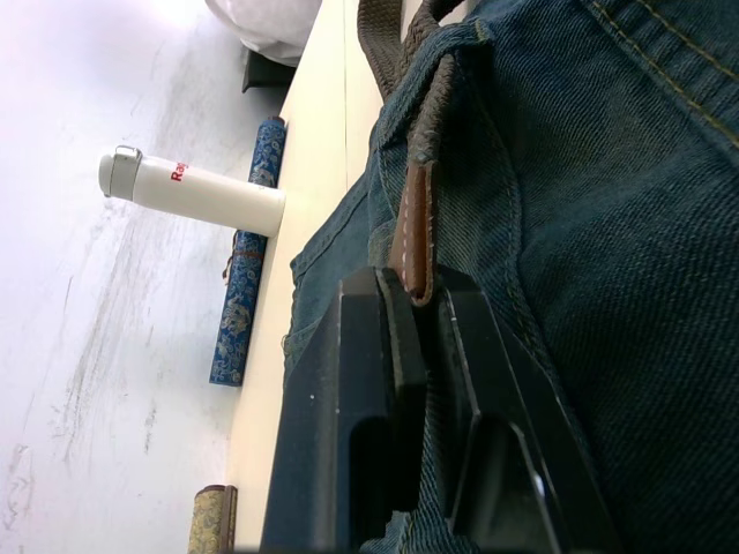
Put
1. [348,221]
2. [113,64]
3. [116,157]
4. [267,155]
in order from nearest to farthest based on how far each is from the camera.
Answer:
[348,221] < [116,157] < [267,155] < [113,64]

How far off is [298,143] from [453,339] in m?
0.55

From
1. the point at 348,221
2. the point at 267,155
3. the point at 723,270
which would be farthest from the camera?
the point at 267,155

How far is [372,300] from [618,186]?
2.31 inches

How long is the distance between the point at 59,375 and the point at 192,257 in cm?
24.1

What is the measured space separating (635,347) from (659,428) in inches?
0.52

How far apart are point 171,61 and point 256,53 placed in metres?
0.17

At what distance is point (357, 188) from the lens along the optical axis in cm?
31.2

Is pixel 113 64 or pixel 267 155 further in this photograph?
pixel 113 64

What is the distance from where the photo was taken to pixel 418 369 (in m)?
0.06

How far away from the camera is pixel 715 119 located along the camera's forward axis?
78 millimetres

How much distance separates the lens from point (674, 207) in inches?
3.03

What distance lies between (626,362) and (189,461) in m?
0.59

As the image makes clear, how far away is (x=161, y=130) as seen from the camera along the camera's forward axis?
81.6 cm

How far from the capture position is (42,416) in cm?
53.2

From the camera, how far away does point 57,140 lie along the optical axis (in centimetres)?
73.1

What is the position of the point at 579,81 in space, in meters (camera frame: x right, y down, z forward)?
(0.052, -0.047, 0.108)

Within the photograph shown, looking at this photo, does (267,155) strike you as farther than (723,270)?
Yes

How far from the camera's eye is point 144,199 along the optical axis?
0.55 meters

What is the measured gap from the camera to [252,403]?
509mm

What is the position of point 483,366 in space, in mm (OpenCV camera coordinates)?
(16, 13, 63)

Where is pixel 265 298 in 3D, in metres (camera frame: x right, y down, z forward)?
(-0.127, 0.029, 0.571)

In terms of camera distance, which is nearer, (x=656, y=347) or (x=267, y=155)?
(x=656, y=347)
